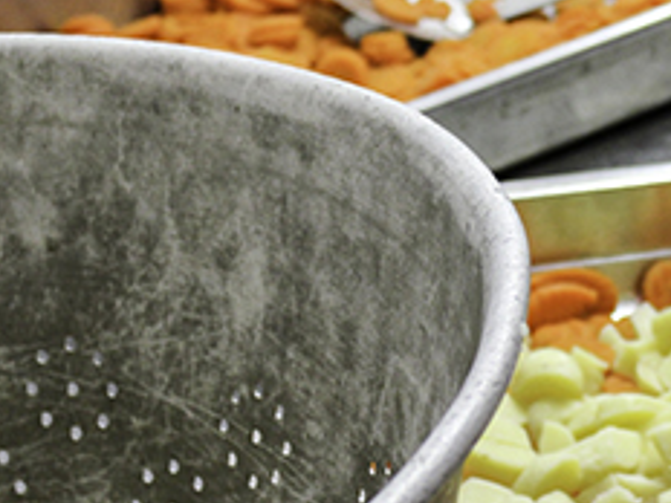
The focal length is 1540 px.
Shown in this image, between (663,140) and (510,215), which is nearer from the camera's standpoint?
(510,215)

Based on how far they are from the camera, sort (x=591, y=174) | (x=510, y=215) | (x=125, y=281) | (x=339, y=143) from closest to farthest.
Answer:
1. (x=510, y=215)
2. (x=339, y=143)
3. (x=125, y=281)
4. (x=591, y=174)

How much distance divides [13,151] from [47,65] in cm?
6

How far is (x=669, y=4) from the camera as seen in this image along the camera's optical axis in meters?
1.44

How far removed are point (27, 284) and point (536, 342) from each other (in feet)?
1.62

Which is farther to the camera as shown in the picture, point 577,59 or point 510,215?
point 577,59

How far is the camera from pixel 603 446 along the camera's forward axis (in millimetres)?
1124

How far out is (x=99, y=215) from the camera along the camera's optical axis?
3.02 ft

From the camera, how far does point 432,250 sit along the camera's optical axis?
2.38 feet

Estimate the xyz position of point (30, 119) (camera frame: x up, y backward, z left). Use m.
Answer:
(0.07, -0.90, 0.17)

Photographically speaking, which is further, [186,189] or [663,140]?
[663,140]

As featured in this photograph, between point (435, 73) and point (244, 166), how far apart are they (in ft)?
2.19

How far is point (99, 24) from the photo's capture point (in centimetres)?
162

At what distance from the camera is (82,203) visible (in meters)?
0.92

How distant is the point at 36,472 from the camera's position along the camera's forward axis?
102 centimetres

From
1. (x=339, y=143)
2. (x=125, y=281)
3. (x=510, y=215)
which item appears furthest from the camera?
(x=125, y=281)

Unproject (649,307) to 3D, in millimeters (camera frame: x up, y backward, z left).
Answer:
(-50, -1346, -278)

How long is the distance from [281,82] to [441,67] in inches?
27.9

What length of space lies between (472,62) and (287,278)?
0.68 m

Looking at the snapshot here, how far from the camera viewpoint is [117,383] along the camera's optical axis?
0.97 meters

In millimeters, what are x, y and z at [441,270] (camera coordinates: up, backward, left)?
(-9, -715, -49)

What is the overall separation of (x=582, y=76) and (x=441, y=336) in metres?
0.74

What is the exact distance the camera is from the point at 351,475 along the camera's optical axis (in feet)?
2.79
